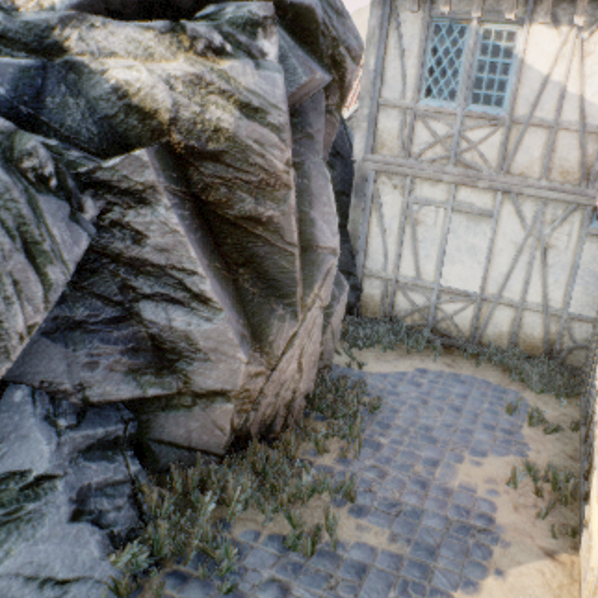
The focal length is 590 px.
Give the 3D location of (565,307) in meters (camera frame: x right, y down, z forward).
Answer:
(4.41, 0.14, 9.30)

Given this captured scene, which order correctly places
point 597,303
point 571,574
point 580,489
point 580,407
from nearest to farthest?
point 571,574, point 580,489, point 580,407, point 597,303

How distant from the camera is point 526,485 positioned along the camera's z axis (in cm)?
641

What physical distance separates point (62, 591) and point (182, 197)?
3274 mm

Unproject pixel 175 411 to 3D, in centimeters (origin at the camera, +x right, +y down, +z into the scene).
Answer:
(-115, 109, 597)

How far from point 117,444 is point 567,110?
25.4 ft

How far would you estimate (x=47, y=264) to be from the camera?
4.63 meters

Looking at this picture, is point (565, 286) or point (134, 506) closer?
point (134, 506)

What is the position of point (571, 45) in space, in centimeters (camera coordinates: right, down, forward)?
(409, -380, 840)

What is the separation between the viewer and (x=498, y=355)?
9874 mm

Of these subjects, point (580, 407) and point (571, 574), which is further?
point (580, 407)

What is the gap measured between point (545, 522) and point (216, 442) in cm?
343

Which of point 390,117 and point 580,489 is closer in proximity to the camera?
point 580,489

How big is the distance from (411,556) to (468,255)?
5.82m

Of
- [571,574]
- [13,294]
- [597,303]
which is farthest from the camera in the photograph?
[597,303]

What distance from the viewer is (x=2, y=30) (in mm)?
5372

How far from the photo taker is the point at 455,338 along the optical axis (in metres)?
10.3

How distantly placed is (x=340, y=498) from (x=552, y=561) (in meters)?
2.10

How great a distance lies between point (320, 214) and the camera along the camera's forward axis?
6.99 meters

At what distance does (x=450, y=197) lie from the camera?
31.9 ft

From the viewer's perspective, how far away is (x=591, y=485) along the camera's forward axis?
5931mm

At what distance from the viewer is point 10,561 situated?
178 inches

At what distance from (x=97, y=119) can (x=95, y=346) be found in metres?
2.02
